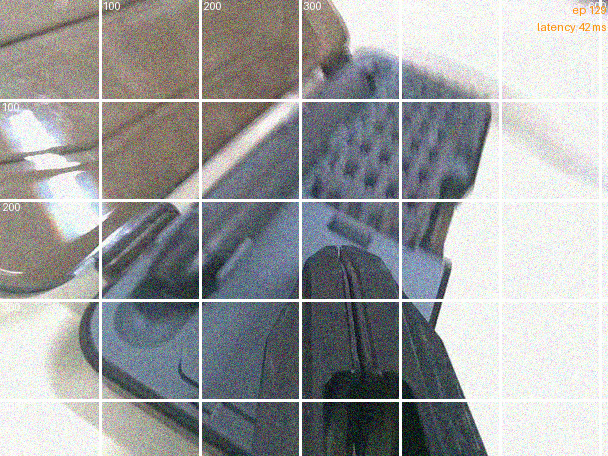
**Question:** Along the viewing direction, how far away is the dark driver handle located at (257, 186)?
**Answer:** 4.9 inches

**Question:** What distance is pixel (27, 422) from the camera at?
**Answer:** 3.4 inches

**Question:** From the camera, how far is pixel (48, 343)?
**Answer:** 3.7 inches

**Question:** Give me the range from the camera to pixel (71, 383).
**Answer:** 3.5 inches

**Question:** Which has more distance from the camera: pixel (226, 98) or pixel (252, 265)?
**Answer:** pixel (226, 98)

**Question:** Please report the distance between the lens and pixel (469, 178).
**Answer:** 6.2 inches

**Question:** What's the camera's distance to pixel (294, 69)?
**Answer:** 7.1 inches

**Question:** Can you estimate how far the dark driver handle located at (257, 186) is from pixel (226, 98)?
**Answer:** 2.0 inches

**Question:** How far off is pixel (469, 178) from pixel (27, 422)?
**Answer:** 6.6 inches

